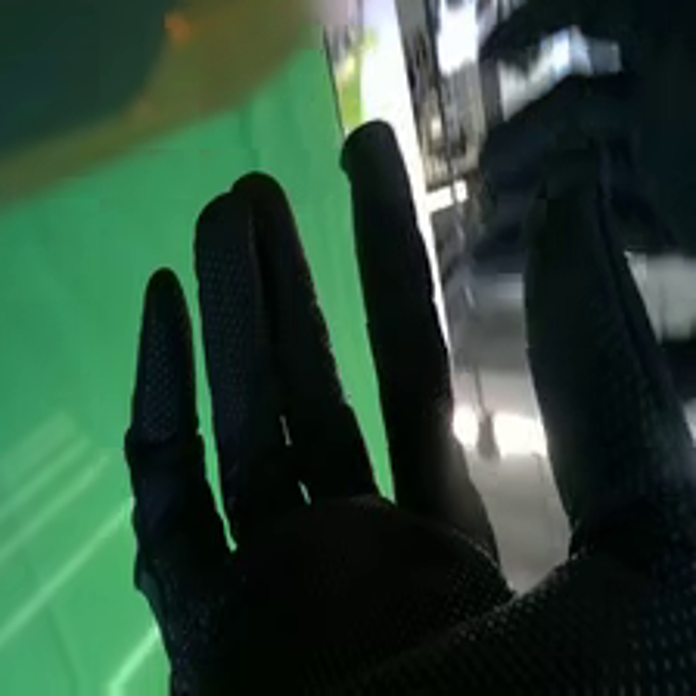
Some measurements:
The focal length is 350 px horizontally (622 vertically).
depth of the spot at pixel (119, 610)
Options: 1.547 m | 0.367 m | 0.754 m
0.754 m
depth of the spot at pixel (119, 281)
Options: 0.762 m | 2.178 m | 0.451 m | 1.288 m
0.762 m
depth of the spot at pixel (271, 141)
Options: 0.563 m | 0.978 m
0.978 m
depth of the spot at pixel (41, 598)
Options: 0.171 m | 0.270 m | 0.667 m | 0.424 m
0.667 m
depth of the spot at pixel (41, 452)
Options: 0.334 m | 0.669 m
0.669 m
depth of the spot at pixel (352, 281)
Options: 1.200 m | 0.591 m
1.200 m
